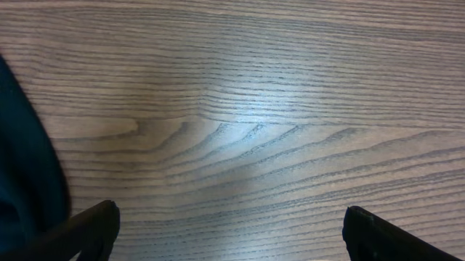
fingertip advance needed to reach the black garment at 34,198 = 52 millimeters.
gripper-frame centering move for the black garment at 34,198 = Left 135 millimeters, down 40 millimeters.
